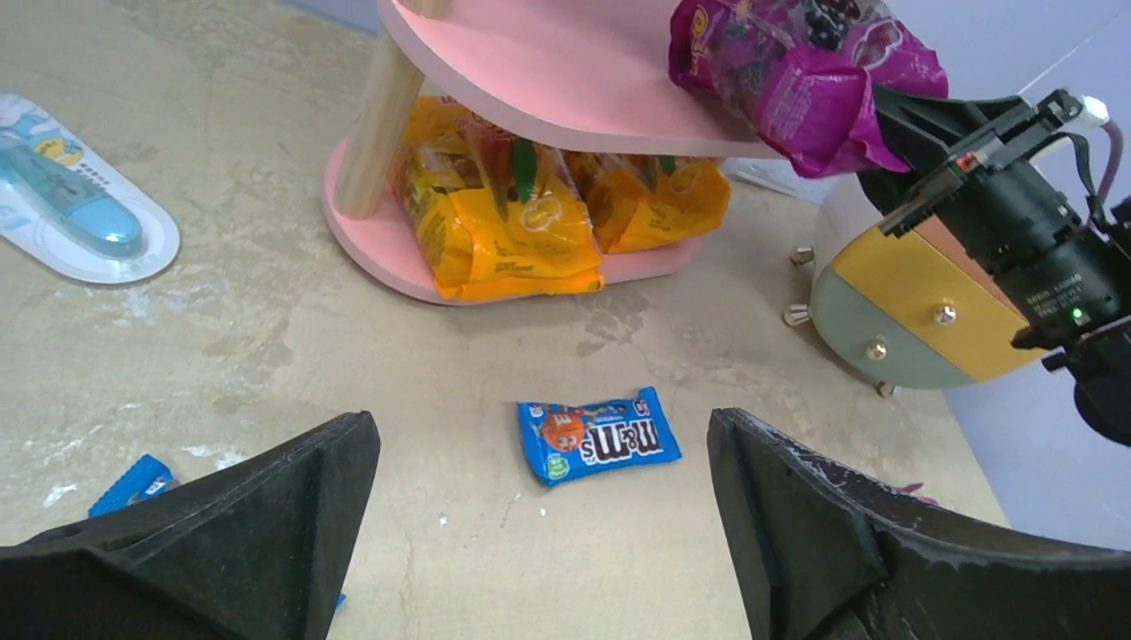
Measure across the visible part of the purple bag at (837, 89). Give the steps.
Actual size ≈ 16.7 cm
Edge pixels: (687, 89), (947, 89)
Apparent size = 947 - 687 = 260 px
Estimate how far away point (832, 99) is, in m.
0.310
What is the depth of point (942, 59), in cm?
71.7
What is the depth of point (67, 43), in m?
0.401
